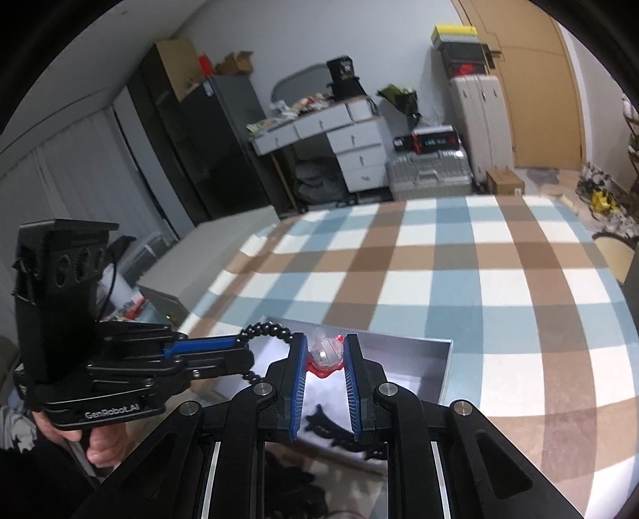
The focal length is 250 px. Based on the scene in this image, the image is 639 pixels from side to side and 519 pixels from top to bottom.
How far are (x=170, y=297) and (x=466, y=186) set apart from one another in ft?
4.509

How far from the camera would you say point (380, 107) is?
4.919 ft

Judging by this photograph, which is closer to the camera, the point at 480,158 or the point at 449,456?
the point at 449,456

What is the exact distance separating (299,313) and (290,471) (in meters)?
0.209

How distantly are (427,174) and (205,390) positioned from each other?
133.5 centimetres

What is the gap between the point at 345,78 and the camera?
3.847 ft

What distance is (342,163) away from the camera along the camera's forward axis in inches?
61.56

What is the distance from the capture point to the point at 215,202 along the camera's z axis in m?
2.236

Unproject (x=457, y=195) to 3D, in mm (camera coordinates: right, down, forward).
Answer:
(710, -442, 1150)

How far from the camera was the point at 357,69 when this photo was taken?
4.522 ft

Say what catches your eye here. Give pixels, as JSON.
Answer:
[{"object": "red-and-clear clip", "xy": [327, 353]}]

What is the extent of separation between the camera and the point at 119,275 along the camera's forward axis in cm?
93.3

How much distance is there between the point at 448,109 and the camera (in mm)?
1362

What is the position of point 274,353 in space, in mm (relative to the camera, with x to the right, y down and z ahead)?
(-56, 83, 253)

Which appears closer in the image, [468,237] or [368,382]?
[368,382]

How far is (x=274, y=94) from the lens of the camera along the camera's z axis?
65.42 inches

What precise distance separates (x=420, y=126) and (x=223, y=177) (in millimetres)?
1678

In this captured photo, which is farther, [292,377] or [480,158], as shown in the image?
[480,158]
